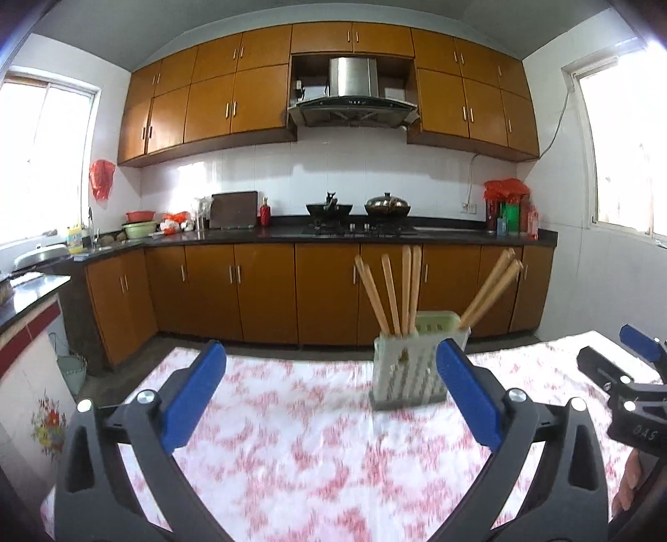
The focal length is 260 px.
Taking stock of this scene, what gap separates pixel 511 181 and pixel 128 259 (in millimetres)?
2986

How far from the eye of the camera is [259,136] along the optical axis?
5.238 feet

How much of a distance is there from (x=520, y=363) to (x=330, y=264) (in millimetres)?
1149

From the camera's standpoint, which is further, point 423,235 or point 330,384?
point 423,235

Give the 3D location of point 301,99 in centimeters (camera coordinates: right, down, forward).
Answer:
(-24.3, -136.4, 169.0)

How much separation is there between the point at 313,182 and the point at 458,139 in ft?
3.795

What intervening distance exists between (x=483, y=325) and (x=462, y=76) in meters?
1.847

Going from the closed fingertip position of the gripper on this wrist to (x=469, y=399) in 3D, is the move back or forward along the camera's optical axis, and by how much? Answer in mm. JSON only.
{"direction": "back", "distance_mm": 52}

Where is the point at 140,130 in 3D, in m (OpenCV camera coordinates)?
(-1.569, -1.160, 1.416)

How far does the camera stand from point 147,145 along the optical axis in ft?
4.810

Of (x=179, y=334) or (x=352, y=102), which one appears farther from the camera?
(x=179, y=334)

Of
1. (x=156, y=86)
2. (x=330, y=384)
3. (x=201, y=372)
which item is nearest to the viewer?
(x=201, y=372)

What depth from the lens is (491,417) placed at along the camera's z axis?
0.199ft

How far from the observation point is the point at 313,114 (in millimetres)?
1499

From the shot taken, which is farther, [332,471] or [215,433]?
[215,433]

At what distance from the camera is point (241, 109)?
1415 mm

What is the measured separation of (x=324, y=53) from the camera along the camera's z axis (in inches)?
51.76

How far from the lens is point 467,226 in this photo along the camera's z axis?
1919 millimetres

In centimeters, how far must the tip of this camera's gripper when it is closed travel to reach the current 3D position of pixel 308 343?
152.8

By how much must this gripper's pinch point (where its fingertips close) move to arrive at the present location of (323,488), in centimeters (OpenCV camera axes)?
(-0.9, 21.3, 8.5)

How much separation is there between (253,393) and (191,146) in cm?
192.3

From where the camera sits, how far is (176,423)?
0.203ft

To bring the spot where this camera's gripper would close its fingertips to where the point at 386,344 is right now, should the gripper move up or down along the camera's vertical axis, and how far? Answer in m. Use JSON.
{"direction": "down", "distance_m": 0.057}

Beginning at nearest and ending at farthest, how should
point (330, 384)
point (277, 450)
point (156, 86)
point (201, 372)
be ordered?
point (201, 372), point (277, 450), point (330, 384), point (156, 86)

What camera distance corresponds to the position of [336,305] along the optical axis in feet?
4.993

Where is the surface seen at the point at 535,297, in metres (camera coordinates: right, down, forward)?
(1.530, 0.191, 1.478)

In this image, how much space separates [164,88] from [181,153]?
637 mm
